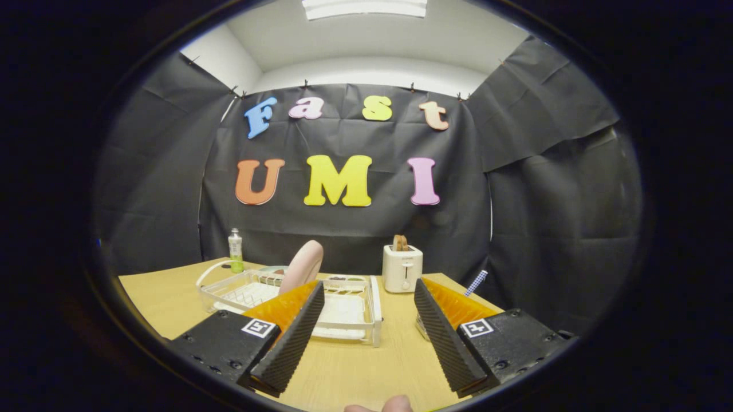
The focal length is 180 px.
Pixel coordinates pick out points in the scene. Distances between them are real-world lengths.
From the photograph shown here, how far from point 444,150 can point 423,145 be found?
13.4 cm

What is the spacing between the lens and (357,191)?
0.941m

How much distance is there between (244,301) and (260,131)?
1.054 meters

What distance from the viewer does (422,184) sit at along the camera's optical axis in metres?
0.967

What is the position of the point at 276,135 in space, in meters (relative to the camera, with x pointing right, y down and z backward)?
(-0.565, -0.505, -0.902)

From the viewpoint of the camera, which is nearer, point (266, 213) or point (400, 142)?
point (266, 213)

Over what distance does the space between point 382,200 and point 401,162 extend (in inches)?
10.84

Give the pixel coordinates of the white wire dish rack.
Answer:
(375, 309)

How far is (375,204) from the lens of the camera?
94.1cm

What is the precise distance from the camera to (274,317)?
0.259ft

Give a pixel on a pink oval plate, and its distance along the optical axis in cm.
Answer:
(302, 265), 31.6 cm

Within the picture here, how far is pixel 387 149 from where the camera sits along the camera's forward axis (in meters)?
0.995

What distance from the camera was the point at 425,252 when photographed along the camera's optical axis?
0.931m

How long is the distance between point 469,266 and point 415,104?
1.257 m

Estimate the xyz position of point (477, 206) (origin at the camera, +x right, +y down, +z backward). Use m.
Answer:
(0.614, -0.026, -0.945)

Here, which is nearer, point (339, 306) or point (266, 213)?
point (339, 306)

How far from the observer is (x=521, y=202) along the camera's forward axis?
27.28 inches

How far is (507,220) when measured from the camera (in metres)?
0.787

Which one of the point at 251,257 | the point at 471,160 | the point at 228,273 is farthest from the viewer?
the point at 471,160
